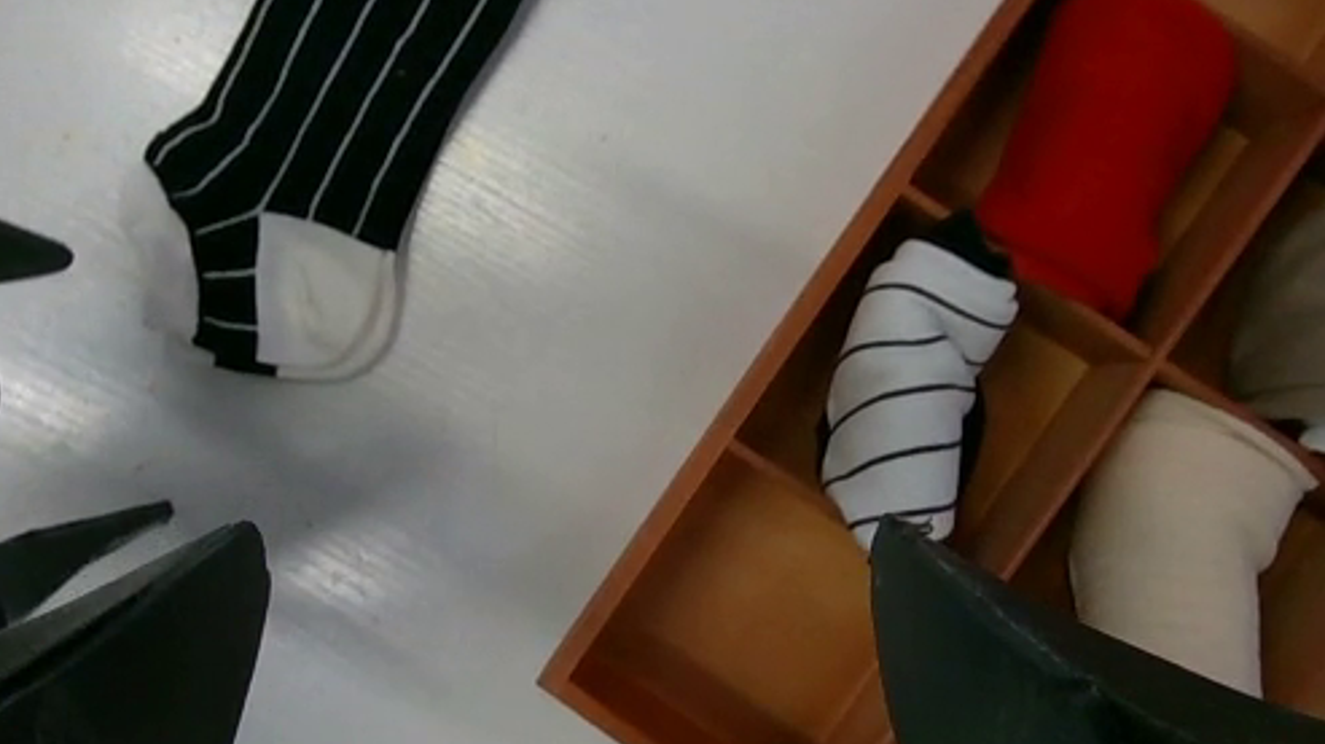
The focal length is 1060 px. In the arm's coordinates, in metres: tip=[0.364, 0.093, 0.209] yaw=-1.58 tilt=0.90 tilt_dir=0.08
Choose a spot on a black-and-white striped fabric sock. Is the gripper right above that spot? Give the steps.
Black-and-white striped fabric sock: pixel (933, 318)
Spot straight below the gripper: (656, 486)
Offset right in the image ~ 0.079 m
Offset up in the image ~ 0.049 m
Image right, in the arm's axes = (cos(yaw), sin(yaw)) = (cos(-1.58), sin(-1.58)) = (-0.009, -1.000)
Image up, in the arm's axes = (-sin(yaw), cos(yaw)) = (1.000, -0.009)
Move = offset right * image right + offset up * image up = 0.079 * (-0.009, -1.000) + 0.049 * (1.000, -0.009) = (0.048, -0.079) m
New position = tip + move = (0.364, 0.093) + (0.048, -0.079) = (0.412, 0.014) m
Distance to move = sqrt(0.048**2 + (-0.079)**2) = 0.092 m
Lined up (within 0.02 m)? 0.092 >= 0.02, so no
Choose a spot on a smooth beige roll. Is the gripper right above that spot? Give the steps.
Smooth beige roll: pixel (1189, 503)
Spot straight below the gripper: (656, 486)
Offset right in the image ~ 0.146 m
Offset up in the image ~ -0.001 m
Image right, in the arm's axes = (cos(yaw), sin(yaw)) = (cos(-1.58), sin(-1.58)) = (-0.009, -1.000)
Image up, in the arm's axes = (-sin(yaw), cos(yaw)) = (1.000, -0.009)
Move = offset right * image right + offset up * image up = 0.146 * (-0.009, -1.000) + (-0.001) * (1.000, -0.009) = (-0.002, -0.146) m
New position = tip + move = (0.364, 0.093) + (-0.002, -0.146) = (0.362, -0.053) m
Distance to move = sqrt((-0.002)**2 + (-0.146)**2) = 0.146 m
Lined up (within 0.02 m)? 0.146 >= 0.02, so no
